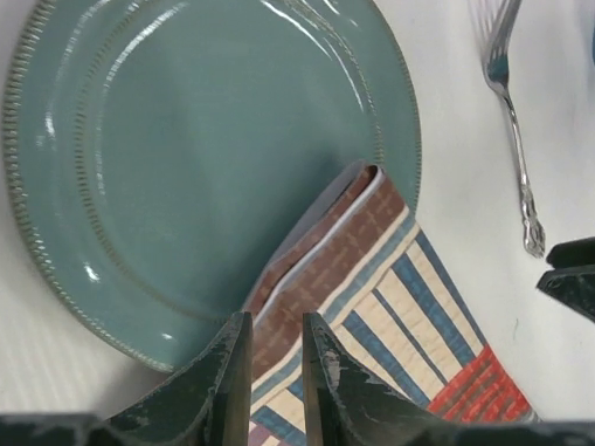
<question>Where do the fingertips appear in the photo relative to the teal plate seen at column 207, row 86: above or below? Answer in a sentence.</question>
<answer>In the photo, the fingertips are below the teal plate seen at column 207, row 86.</answer>
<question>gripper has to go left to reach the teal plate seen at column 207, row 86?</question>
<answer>Yes</answer>
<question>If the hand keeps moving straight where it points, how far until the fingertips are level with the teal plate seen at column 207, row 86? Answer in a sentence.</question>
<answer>The approach-axis offset between the TCP and the teal plate seen at column 207, row 86 is 5.4 inches.</answer>
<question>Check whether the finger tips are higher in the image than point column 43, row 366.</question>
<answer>Yes.</answer>
